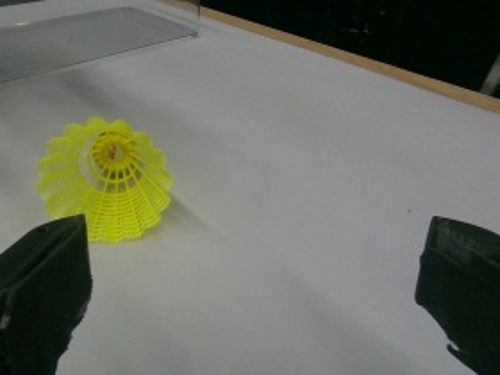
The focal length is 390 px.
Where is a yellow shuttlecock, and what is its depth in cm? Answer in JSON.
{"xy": [104, 175], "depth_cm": 20.0}
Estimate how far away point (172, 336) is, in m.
0.165
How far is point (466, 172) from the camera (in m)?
0.270
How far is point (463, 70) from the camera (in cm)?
137.7
